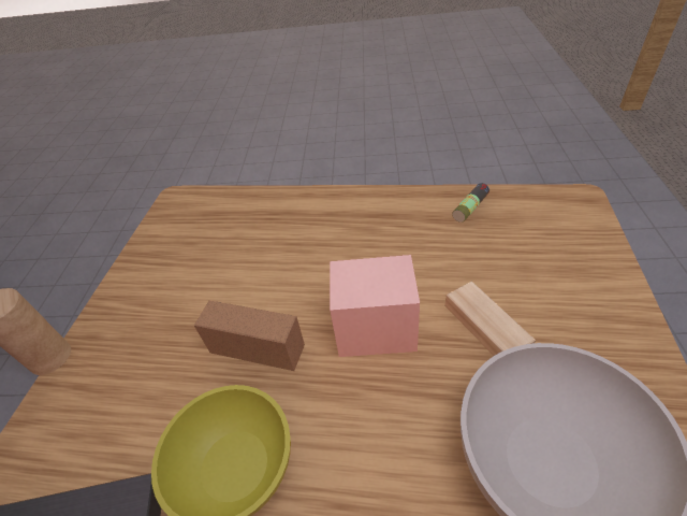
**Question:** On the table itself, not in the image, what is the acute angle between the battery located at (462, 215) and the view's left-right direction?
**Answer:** 51 deg

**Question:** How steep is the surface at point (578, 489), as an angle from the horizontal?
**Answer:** 0 deg

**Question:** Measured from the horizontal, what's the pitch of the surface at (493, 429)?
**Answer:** 34 deg

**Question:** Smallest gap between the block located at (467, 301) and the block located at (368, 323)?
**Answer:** 3 cm

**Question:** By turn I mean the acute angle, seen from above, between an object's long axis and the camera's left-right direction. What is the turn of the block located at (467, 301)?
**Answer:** 60 deg

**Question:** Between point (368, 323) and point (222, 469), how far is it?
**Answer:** 13 cm

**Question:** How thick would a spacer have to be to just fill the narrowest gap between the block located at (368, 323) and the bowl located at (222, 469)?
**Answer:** 6 cm

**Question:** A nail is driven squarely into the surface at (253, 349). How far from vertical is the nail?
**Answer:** 90 deg

